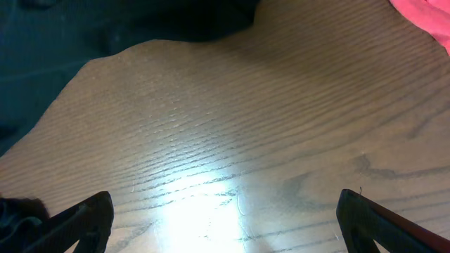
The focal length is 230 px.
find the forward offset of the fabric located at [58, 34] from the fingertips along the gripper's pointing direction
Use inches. about 5.6 in
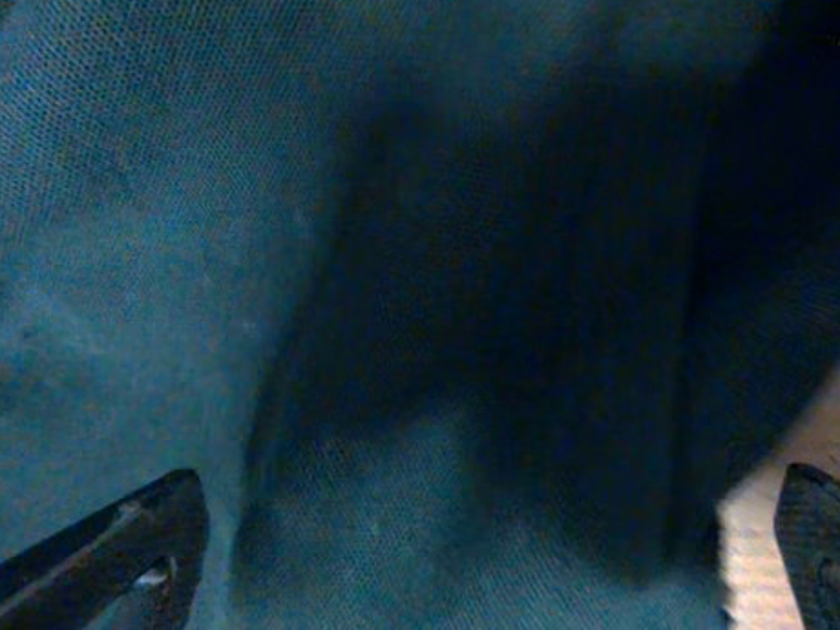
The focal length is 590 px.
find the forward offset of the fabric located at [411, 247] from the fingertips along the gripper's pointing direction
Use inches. about 1.4 in
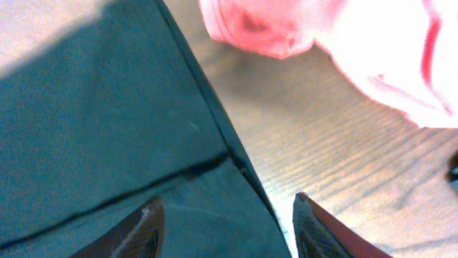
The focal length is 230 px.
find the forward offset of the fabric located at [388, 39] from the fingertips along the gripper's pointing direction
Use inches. about 4.8 in
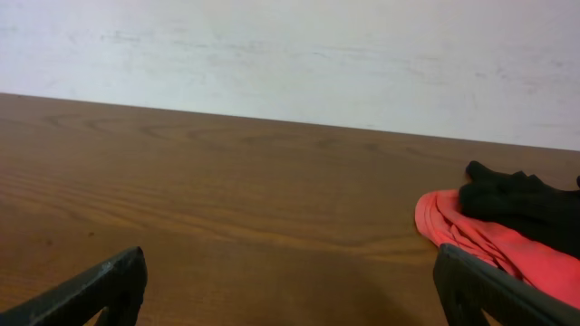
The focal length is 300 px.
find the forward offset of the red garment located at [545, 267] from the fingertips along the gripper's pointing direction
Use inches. about 5.4 in
